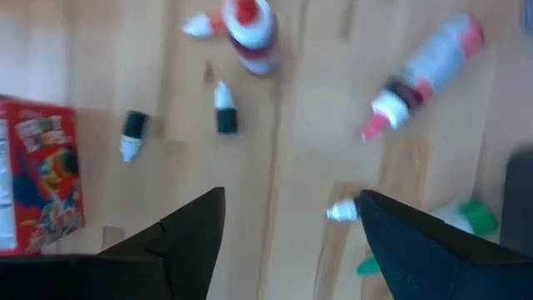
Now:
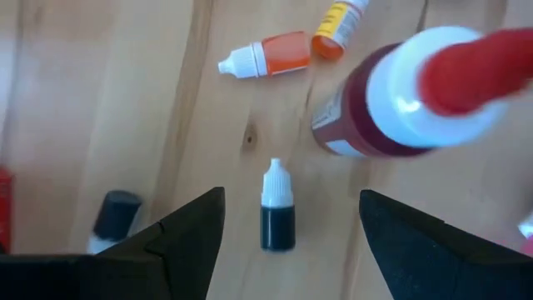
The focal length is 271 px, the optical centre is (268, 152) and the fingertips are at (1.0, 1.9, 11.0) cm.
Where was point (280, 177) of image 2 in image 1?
[225, 90]
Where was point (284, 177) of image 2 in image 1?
[227, 90]
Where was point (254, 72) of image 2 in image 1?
[205, 31]
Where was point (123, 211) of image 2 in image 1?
[137, 118]
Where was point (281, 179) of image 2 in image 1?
[225, 91]
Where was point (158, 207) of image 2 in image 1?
[158, 120]
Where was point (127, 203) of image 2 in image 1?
[138, 114]
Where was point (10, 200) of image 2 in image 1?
[75, 123]
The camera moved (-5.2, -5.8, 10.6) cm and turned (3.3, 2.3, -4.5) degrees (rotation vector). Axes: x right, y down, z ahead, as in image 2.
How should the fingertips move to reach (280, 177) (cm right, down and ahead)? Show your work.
In image 1: (225, 90)
Lens distortion: small
With the camera's turn undone = (225, 90) rotated by (-3.3, -2.3, 4.5) degrees = (219, 102)
Shift in y = 102 - 177 = -75 px
Pixels from centre = 102 - 152 = -50 px
Depth = (focal length * move down - pixels from centre * move ahead) / shift = (271 * (-5.8) - (-50) * 10.6) / (-75) = (-1571.8 - (-530)) / (-75) = -1041.8 / (-75) = 13.9 cm
Right of the camera = (x - centre x) * depth / focal length = (280 - 268) * 13.9 / 271 = 0.6 cm
Down from the camera = (y - centre y) * depth / focal length = (177 - 152) * 13.9 / 271 = 1.3 cm
From the fingertips = (right, down, depth) - fingertips = (0.6, 1.3, 13.9) - (1.0, 1.9, 11.0) = (-0.4, -0.6, 2.9) cm
Between the fingers? no
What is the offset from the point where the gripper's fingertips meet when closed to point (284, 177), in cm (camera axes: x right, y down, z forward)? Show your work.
In image 1: (227, 90)
Lens distortion: small
With the camera's turn undone = (227, 90) rotated by (-3.3, -2.3, 4.5) degrees = (221, 102)
Shift in y = 102 - 177 = -75 px
Pixels from centre = 102 - 152 = -50 px
Depth = (focal length * move down - pixels from centre * move ahead) / shift = (271 * (-5.8) - (-50) * 10.6) / (-75) = (-1571.8 - (-530)) / (-75) = -1041.8 / (-75) = 13.9 cm
Right of the camera = (x - centre x) * depth / focal length = (284 - 268) * 13.9 / 271 = 0.8 cm
Down from the camera = (y - centre y) * depth / focal length = (177 - 152) * 13.9 / 271 = 1.3 cm
From the fingertips = (right, down, depth) - fingertips = (0.8, 1.3, 13.9) - (1.0, 1.9, 11.0) = (-0.2, -0.6, 2.9) cm
Between the fingers? no
